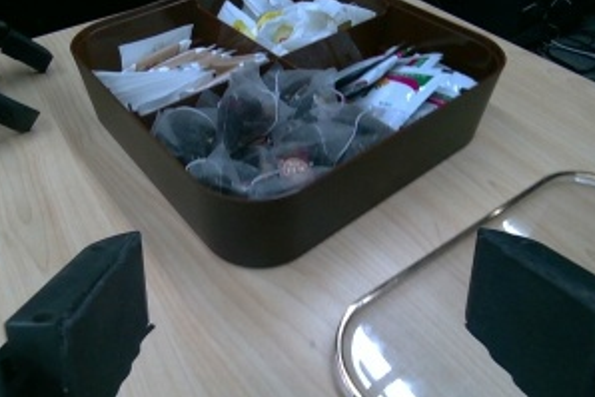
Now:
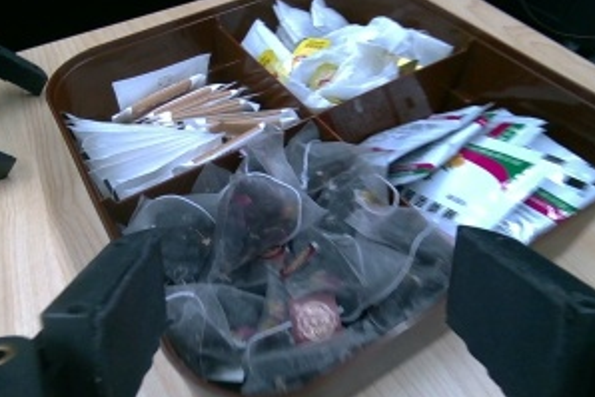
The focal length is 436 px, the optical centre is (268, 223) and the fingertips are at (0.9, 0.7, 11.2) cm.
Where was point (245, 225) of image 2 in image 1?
[239, 120]
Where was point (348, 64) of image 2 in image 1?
[300, 26]
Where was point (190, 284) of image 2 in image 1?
[205, 157]
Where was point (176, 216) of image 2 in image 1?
[187, 120]
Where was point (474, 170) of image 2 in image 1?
[396, 85]
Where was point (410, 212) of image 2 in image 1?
[353, 106]
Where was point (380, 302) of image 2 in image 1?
[337, 159]
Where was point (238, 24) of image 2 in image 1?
[212, 4]
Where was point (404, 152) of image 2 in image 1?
[346, 75]
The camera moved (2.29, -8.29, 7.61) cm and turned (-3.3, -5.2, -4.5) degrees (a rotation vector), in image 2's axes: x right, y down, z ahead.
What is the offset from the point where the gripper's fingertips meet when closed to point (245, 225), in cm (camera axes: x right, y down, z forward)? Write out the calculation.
Same point in image 1: (239, 120)
Lens distortion: small
With the camera's turn undone = (239, 120) rotated by (3.3, 5.2, 4.5) degrees = (288, 93)
Shift in y = 93 − 225 = -132 px
Pixels from centre = 93 − 223 = -130 px
Depth = (focal length × move down − pixels from centre × move ahead) / shift = (436 × (-8.29) − (-130) × 7.61) / (-132) = (-3614.44 − (-989.3)) / (-132) = -2625.14 / (-132) = 19.9 cm
Right of the camera = (x − centre x) × depth / focal length = (245 − 268) × 19.9 / 436 = -1.0 cm
Down from the camera = (y − centre y) × depth / focal length = (225 − 223) × 19.9 / 436 = 0.1 cm
Offset = (right, down, depth) − fingertips = (-1.0, 0.1, 19.9) − (0.9, 0.7, 11.2) = (-1.9, -0.6, 8.7) cm
Between the fingers? no
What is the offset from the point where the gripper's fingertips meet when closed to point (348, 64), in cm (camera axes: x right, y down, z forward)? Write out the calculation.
Same point in image 1: (300, 26)
Lens distortion: small
With the camera's turn undone = (300, 26) rotated by (3.3, 5.2, 4.5) degrees = (359, -3)
Shift in y = -3 − 64 = -67 px
Pixels from centre = -3 − 223 = -226 px
Depth = (focal length × move down − pixels from centre × move ahead) / shift = (436 × (-8.29) − (-226) × 7.61) / (-67) = (-3614.44 − (-1719.86)) / (-67) = -1894.58 / (-67) = 28.3 cm
Right of the camera = (x − centre x) × depth / focal length = (348 − 268) × 28.3 / 436 = 5.2 cm
Down from the camera = (y − centre y) × depth / focal length = (64 − 223) × 28.3 / 436 = -10.3 cm
Offset = (right, down, depth) − fingertips = (5.2, -10.3, 28.3) − (0.9, 0.7, 11.2) = (4.3, -11.0, 17.1) cm
Between the fingers? no
